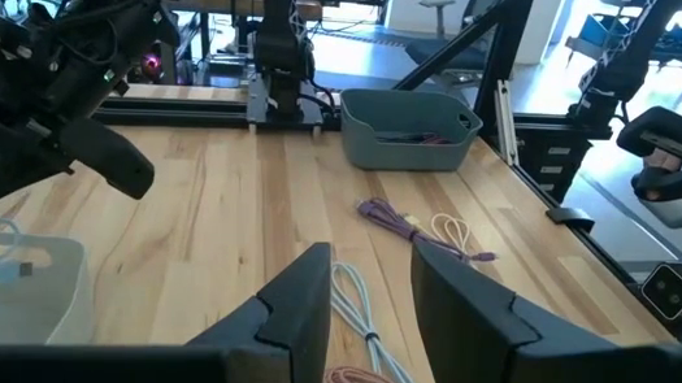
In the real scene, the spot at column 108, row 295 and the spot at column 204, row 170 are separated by twenty-four centimetres, point to point.
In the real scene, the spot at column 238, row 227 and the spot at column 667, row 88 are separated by four hundred fifty-nine centimetres, point to point.
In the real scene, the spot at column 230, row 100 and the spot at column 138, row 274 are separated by forty-three centimetres, point to point.
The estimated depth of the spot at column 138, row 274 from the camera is forty-one centimetres.
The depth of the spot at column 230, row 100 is seventy-six centimetres.
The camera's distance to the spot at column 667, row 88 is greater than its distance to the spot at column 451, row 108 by three hundred eight centimetres.
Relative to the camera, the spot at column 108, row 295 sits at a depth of thirty-nine centimetres.
